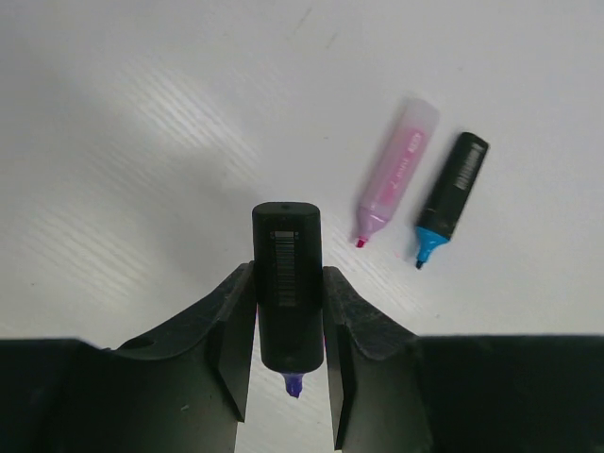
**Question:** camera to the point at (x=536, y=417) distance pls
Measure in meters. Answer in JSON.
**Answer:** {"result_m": 0.030}

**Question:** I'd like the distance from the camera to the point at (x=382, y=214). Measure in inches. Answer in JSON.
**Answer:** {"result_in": 9.4}

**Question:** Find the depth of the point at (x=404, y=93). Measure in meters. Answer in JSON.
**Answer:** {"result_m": 0.242}

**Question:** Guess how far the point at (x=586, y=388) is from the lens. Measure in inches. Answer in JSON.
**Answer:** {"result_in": 1.2}

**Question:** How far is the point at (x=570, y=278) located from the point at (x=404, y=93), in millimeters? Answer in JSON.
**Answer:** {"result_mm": 214}

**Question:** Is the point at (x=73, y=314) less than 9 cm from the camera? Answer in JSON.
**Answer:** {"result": false}

